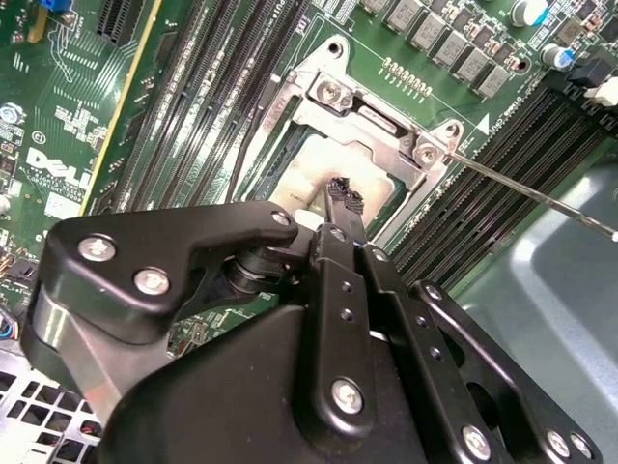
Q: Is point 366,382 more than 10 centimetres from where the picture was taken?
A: no
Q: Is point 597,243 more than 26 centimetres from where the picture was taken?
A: no
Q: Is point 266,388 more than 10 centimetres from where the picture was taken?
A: no
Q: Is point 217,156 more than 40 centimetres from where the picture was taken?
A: no
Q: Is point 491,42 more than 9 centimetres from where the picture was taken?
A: yes
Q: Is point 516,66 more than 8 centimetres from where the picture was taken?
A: yes
